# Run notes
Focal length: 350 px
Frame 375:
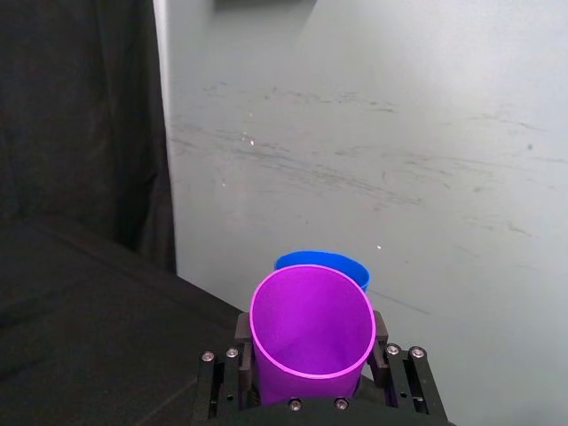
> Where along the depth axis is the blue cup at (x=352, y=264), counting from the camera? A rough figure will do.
10 inches
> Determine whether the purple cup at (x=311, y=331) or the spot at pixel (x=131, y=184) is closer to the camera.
the purple cup at (x=311, y=331)
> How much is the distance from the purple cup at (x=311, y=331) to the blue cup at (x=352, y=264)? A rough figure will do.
3 inches
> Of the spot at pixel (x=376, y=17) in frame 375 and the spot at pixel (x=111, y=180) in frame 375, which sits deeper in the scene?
the spot at pixel (x=111, y=180) in frame 375
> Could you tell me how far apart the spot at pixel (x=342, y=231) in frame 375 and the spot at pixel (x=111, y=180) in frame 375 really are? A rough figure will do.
22 inches
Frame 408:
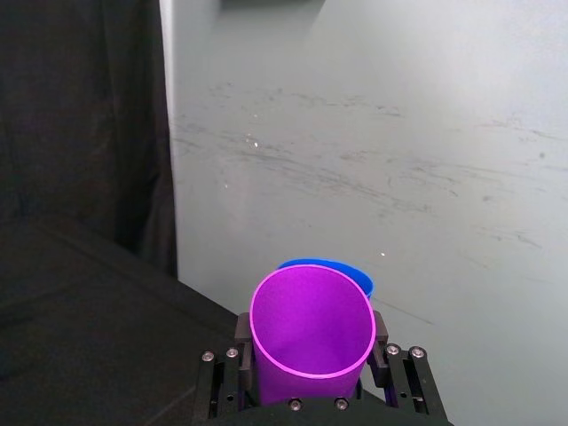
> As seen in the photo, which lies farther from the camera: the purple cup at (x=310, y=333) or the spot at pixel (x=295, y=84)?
the spot at pixel (x=295, y=84)
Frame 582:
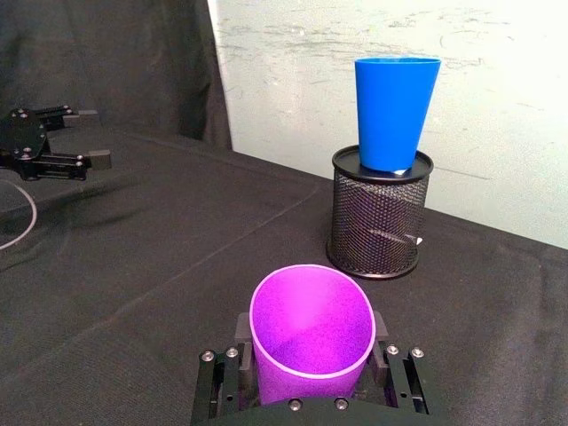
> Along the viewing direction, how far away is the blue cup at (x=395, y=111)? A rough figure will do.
10 inches
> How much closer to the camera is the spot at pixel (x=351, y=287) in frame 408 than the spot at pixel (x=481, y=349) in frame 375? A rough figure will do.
16 inches
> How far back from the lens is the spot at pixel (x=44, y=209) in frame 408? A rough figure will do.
29 inches
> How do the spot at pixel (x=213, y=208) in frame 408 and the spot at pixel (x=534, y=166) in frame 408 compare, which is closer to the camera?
the spot at pixel (x=534, y=166) in frame 408
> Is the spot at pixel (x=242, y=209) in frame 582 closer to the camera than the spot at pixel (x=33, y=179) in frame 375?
yep
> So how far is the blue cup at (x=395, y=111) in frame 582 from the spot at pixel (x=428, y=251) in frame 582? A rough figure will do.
6 inches
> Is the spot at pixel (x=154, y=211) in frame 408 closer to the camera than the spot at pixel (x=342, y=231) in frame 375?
nope
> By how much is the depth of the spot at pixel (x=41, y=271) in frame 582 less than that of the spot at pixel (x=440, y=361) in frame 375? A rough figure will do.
11 inches
